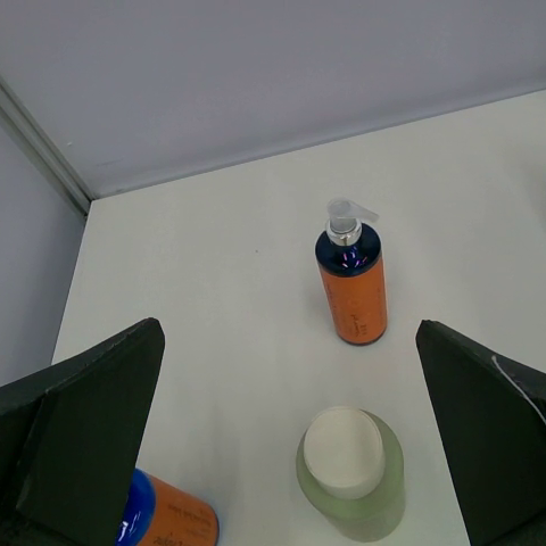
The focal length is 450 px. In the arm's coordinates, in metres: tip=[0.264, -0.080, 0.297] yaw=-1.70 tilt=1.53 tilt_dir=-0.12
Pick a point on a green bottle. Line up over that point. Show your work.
Green bottle: pixel (350, 473)
Going straight down, the gripper lands at: (342, 451)
Offset right in the image ≈ 0.004 m
Offset up in the image ≈ -0.012 m
Image right, in the arm's axes = (cos(yaw), sin(yaw)) = (cos(-1.70), sin(-1.70)) = (-0.129, -0.992)
Image up, in the arm's axes = (-sin(yaw), cos(yaw)) = (0.992, -0.129)
Move = offset right × image right + offset up × image up = 0.004 × (-0.129, -0.992) + (-0.012) × (0.992, -0.129) = (-0.012, -0.002) m
Goal = tip + move = (0.264, -0.080) + (-0.012, -0.002) = (0.252, -0.082) m
Length of the move = √((-0.012)² + (-0.002)²) = 0.012 m
Lined up to begin with (within 0.02 m)? 0.012 < 0.02, so yes
